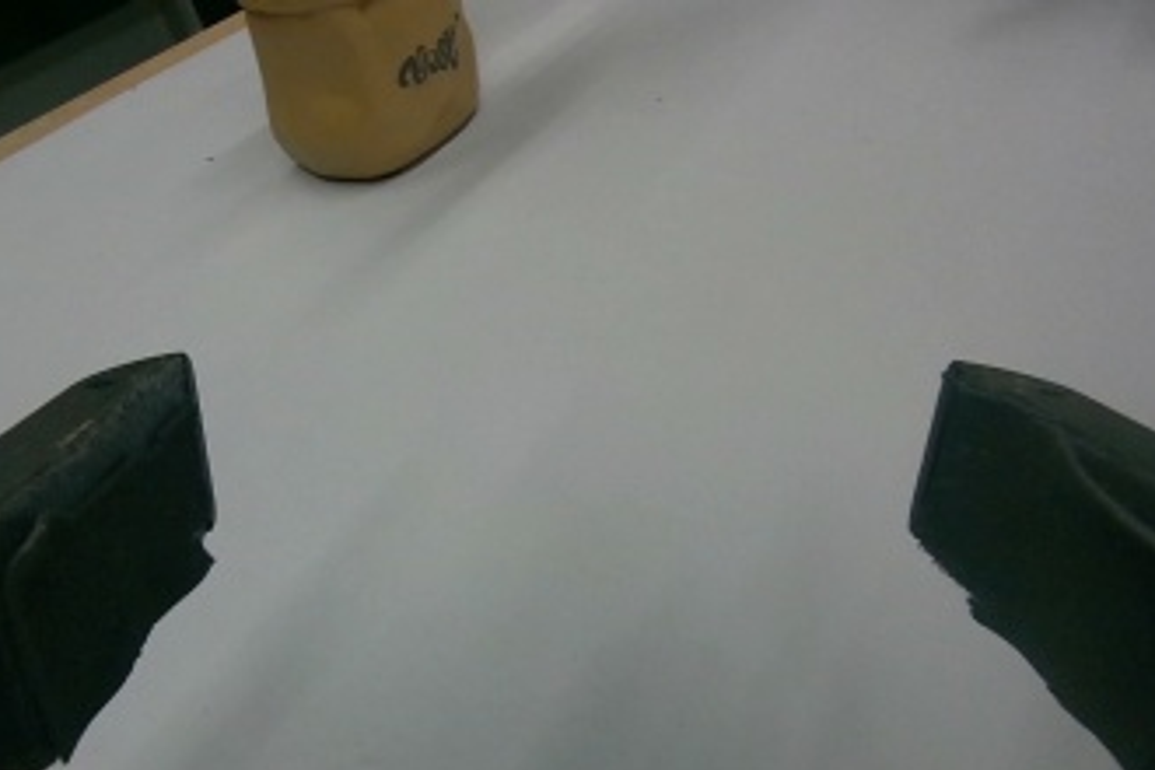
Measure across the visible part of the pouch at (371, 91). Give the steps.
Real size ≈ 7.9 cm
Edges: (267, 91), (477, 91)
Size in pixels = 477 - 267 = 210 px
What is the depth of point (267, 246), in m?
0.267
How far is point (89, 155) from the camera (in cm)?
35.6
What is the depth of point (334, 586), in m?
0.163
